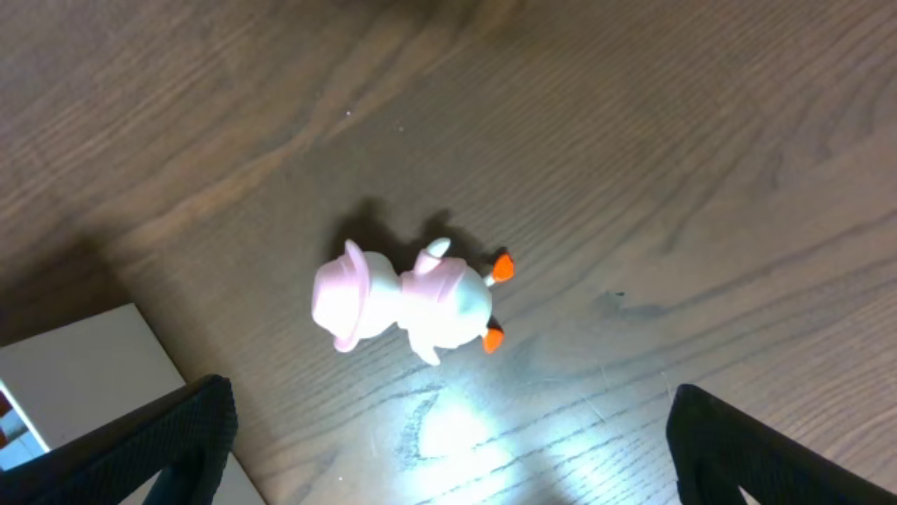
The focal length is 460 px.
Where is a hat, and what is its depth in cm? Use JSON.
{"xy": [344, 275], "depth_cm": 25.5}
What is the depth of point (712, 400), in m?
0.082
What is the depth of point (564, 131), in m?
0.287
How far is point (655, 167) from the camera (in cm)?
28.8
